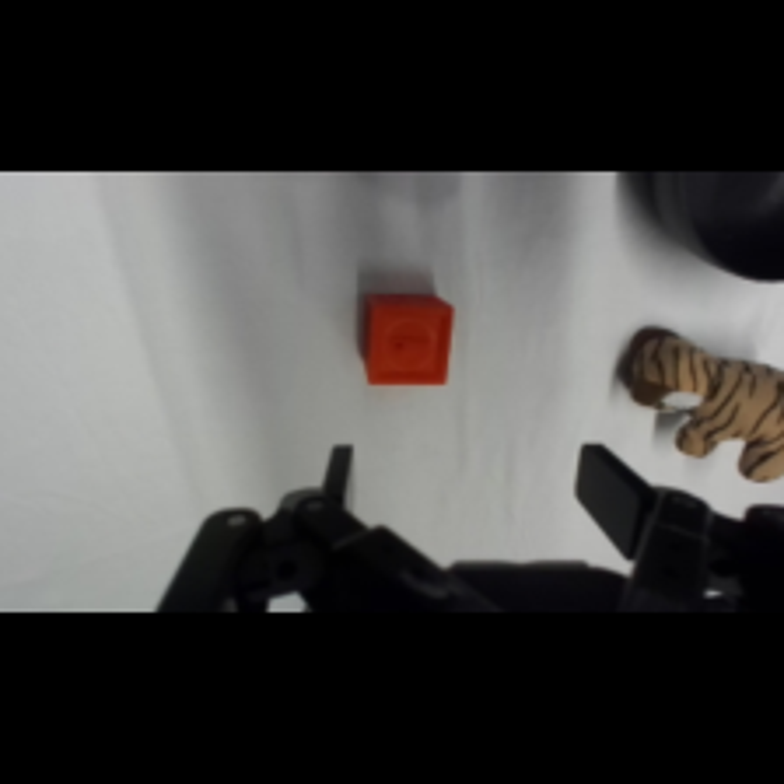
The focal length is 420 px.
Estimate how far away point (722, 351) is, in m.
0.366
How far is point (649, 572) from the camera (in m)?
0.081
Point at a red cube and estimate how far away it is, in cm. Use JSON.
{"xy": [407, 337], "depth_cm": 28.2}
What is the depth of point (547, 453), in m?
0.385
